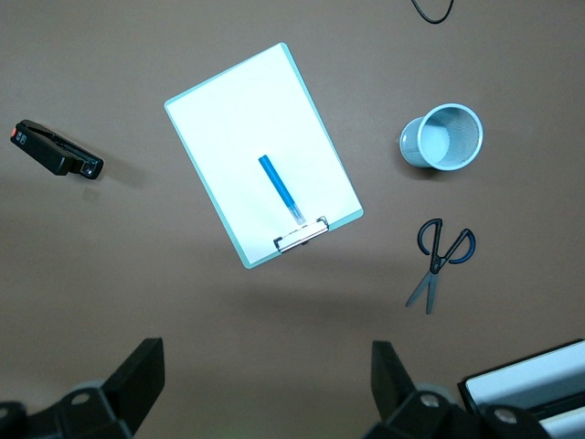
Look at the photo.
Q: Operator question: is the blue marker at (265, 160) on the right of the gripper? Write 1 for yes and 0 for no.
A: 0
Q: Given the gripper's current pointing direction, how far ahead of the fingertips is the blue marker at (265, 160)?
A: That'd be 42.2 centimeters.
